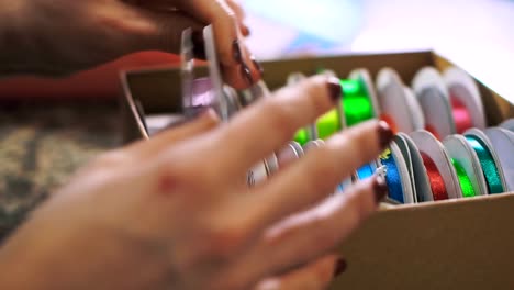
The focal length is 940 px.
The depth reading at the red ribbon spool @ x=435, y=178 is 26.6 inches.
